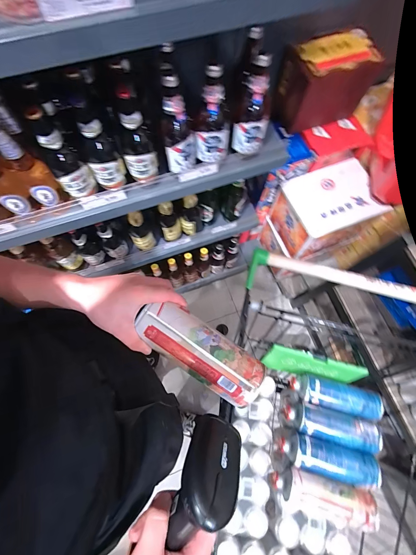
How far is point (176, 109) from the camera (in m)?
0.497
